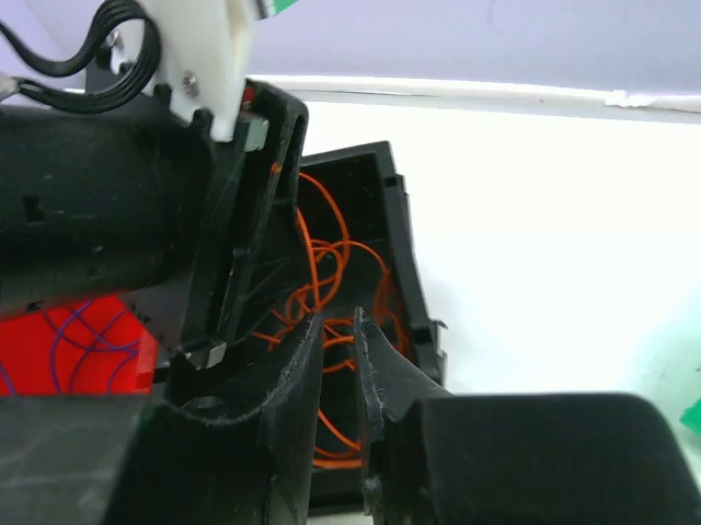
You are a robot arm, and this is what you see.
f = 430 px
deeper object, the spot at pixel (283,413) vs the spot at pixel (661,369):
the spot at pixel (661,369)
true distance the spot at pixel (228,149) to the spot at pixel (450,268):
7.5 in
farther from camera (the spot at pixel (450,268) vs the spot at pixel (56,282)):
the spot at pixel (450,268)
greater camera distance (the spot at pixel (228,149), the spot at pixel (664,167)):
the spot at pixel (664,167)
range to the spot at pixel (329,311):
10.7 in
